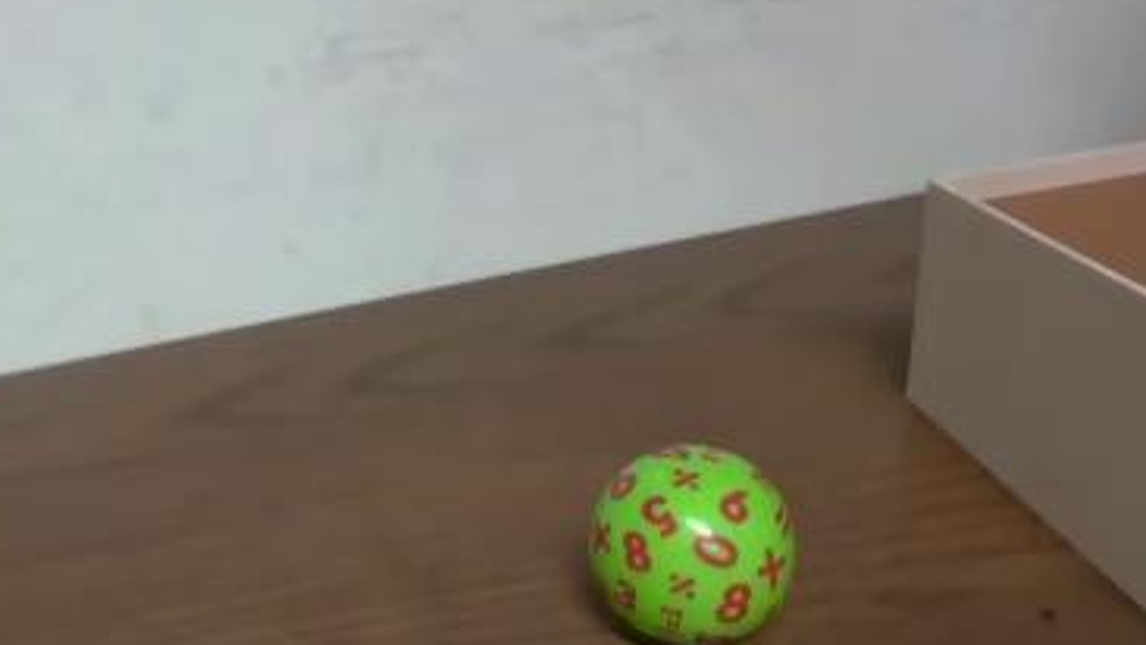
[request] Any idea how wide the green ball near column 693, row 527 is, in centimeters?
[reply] 6.3 cm
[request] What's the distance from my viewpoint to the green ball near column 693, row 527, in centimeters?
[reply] 30.9 cm
